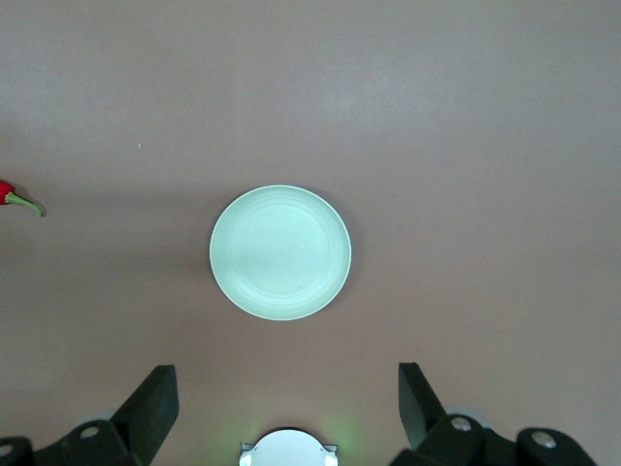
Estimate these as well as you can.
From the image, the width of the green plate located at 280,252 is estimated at 22.7 cm.
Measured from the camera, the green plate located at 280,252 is 61.2 cm away.
